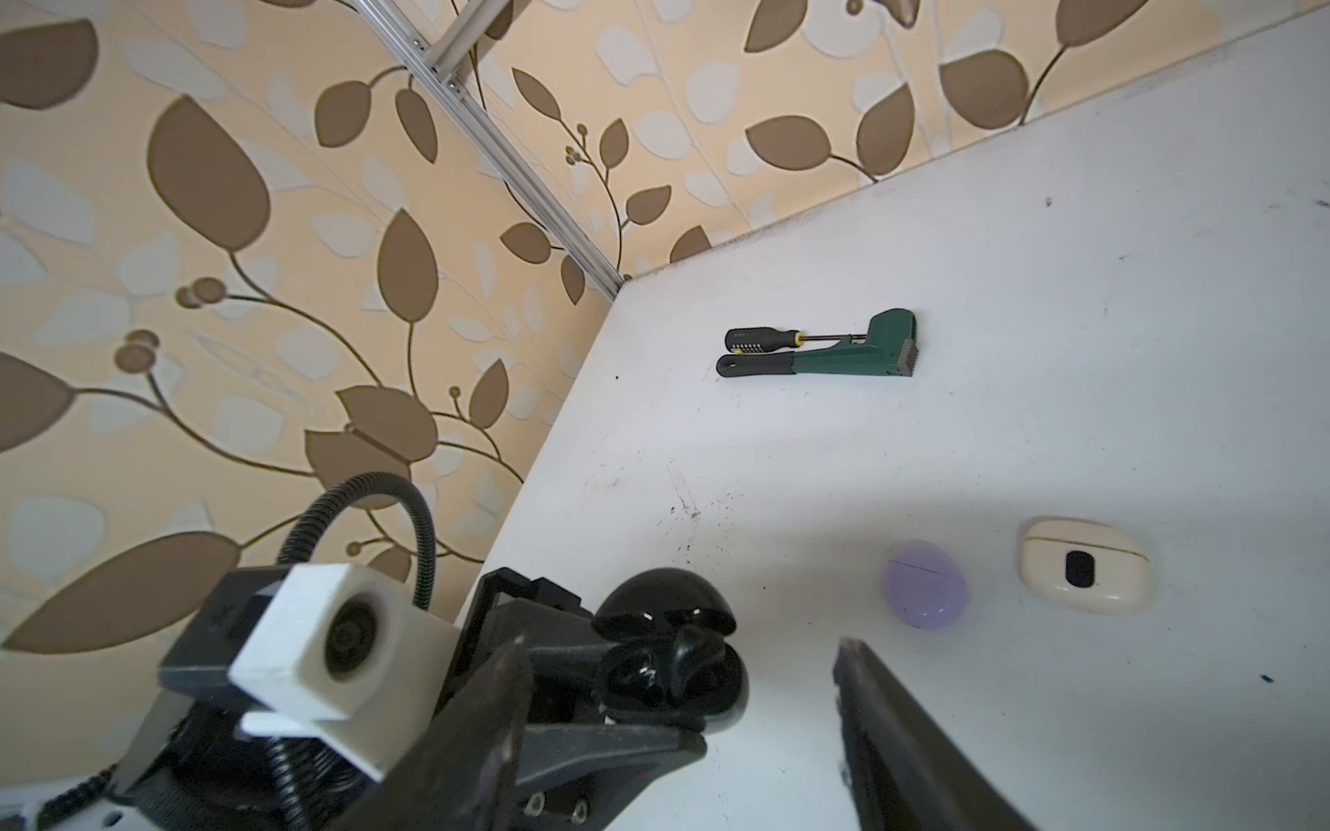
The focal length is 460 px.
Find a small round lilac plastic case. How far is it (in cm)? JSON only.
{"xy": [925, 593], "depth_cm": 30.7}
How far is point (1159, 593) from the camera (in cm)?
24.3
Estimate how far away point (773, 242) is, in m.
0.663
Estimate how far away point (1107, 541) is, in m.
0.256
